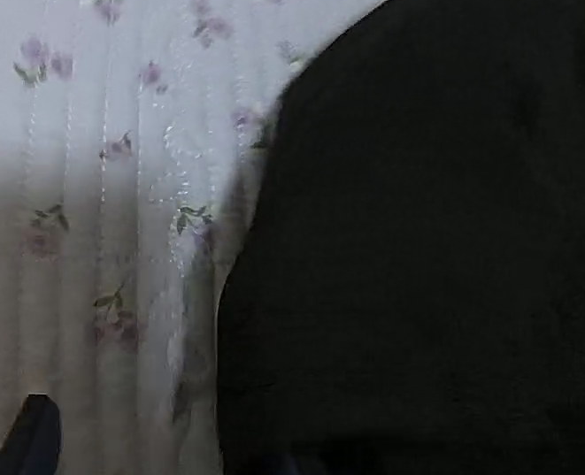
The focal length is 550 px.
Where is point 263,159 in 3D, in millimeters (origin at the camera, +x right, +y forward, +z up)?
(-8, 160, 23)

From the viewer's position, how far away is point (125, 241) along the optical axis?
134mm

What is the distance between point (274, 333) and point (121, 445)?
4.4cm

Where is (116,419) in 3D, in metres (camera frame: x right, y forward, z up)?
(-0.040, 0.117, -0.042)

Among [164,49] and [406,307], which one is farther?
[164,49]

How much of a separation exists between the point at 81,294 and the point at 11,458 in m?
0.051

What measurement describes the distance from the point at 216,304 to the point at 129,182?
0.040 m

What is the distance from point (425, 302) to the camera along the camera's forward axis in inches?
4.69

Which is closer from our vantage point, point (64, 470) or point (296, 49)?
point (64, 470)

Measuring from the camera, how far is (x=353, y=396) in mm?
111

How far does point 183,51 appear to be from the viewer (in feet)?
0.535

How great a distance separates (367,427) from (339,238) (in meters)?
0.043

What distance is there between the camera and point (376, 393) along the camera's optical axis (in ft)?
0.365

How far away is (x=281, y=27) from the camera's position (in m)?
0.185

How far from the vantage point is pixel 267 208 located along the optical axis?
14.1 centimetres

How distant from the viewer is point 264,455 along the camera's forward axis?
0.109 m
